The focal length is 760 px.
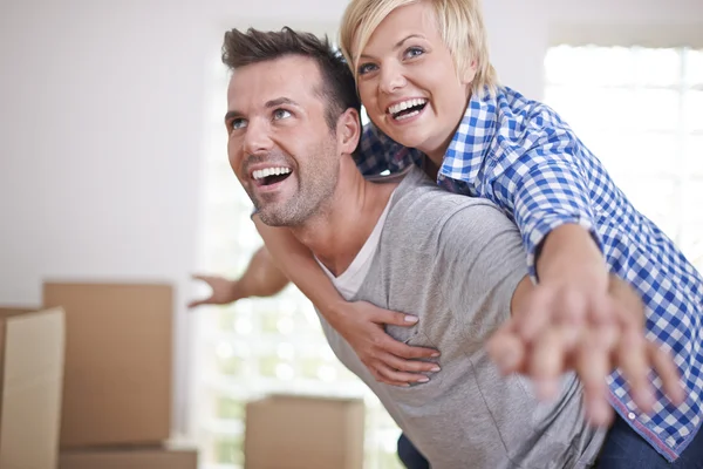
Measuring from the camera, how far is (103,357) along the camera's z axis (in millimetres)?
2590

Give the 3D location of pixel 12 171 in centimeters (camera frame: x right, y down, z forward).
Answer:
(-137, -25, 308)

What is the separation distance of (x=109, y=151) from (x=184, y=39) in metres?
0.54

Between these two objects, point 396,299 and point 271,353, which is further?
point 271,353

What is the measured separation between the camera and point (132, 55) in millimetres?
3061

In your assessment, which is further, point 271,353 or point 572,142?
point 271,353

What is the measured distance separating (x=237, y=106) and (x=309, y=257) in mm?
316

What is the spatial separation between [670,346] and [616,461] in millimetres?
193

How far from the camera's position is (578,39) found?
3.13 m

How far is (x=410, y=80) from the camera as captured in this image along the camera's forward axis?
125 centimetres

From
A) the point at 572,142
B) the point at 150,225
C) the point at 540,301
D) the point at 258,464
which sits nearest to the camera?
the point at 540,301

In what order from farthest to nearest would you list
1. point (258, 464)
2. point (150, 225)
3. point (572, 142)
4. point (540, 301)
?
point (150, 225) → point (258, 464) → point (572, 142) → point (540, 301)

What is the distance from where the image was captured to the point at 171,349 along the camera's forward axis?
2.60m

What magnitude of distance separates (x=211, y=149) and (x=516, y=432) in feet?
7.45

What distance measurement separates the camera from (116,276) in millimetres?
3055

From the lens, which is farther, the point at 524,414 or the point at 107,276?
the point at 107,276

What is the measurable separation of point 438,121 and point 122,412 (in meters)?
1.79

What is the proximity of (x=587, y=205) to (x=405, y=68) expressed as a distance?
1.44 feet

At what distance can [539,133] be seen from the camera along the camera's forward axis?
1.12 m

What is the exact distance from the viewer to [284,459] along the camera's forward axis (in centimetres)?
248

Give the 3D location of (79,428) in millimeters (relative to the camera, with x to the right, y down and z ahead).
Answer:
(-922, 657, 2576)

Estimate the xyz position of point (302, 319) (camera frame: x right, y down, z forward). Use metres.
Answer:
(-0.20, 0.36, 3.20)

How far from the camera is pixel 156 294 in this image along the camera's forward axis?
262cm
